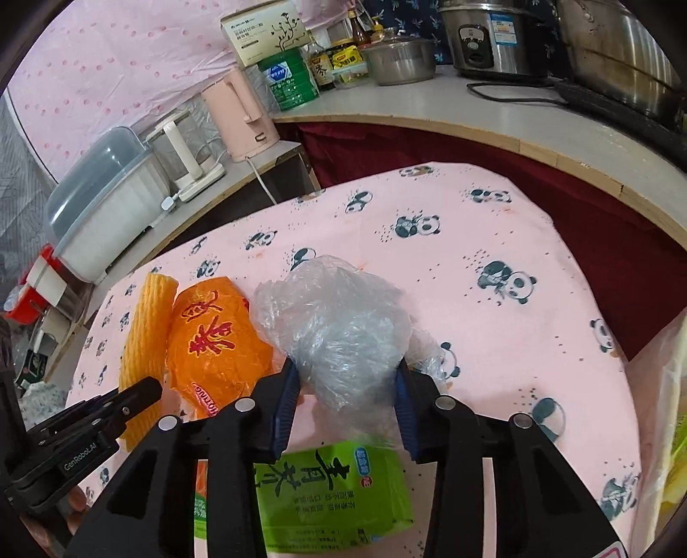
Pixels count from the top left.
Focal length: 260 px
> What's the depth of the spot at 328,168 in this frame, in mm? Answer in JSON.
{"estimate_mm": 688}
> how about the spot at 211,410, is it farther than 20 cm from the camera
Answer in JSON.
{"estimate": false}
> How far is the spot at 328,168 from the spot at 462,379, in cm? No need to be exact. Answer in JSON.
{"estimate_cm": 69}
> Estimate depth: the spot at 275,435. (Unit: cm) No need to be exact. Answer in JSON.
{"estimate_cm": 7}
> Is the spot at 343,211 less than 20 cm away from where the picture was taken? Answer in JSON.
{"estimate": false}
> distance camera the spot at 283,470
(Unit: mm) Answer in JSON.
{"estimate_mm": 97}
